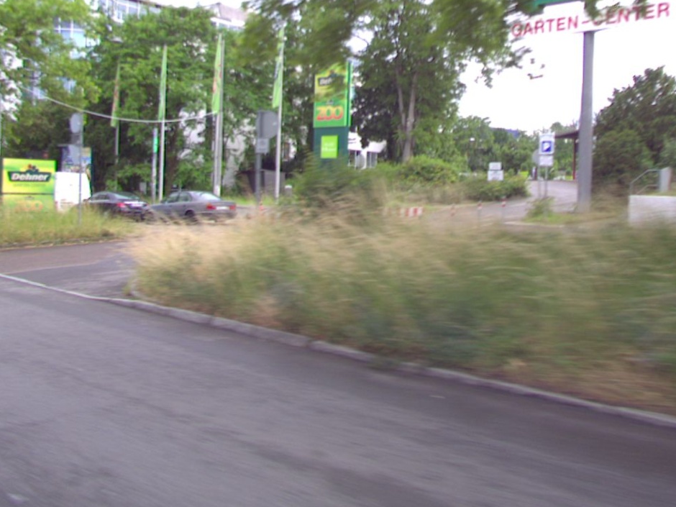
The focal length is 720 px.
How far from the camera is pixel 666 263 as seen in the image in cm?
700

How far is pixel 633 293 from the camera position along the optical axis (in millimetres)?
5713

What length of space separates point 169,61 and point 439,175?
17706 millimetres

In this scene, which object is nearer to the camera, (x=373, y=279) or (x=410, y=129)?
(x=373, y=279)

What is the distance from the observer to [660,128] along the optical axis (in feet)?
101

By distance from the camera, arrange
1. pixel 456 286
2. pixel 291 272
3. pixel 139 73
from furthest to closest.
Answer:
pixel 139 73 → pixel 291 272 → pixel 456 286

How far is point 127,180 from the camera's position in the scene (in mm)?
45663

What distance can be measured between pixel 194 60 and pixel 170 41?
374 centimetres

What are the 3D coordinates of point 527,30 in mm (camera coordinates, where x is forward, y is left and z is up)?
(10119, -2778, 3169)

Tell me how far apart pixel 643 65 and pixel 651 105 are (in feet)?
6.65

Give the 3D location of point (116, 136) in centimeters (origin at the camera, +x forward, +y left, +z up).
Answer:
(4526, 1369, 715)

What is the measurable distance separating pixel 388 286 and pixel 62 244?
15814mm

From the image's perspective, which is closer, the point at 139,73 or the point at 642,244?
the point at 642,244

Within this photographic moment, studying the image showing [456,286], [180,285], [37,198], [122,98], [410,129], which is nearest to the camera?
[456,286]

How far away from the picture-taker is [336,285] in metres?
7.86

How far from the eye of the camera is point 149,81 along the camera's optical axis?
42540 millimetres

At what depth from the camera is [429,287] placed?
7107 mm

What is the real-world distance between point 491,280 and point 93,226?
17191 millimetres

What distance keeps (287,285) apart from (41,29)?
18.8 meters

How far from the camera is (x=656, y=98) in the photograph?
105ft

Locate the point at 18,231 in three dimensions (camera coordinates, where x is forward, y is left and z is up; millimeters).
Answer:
(21074, 9008, 637)

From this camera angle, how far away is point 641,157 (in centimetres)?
2856

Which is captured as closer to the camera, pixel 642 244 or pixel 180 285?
pixel 642 244
